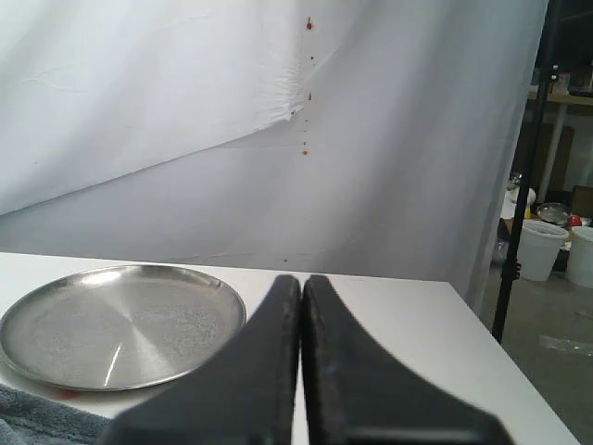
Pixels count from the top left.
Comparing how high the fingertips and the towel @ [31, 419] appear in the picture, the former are higher.
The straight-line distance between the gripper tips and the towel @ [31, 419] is 35.7 cm.
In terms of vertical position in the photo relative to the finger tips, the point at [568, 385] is further down.
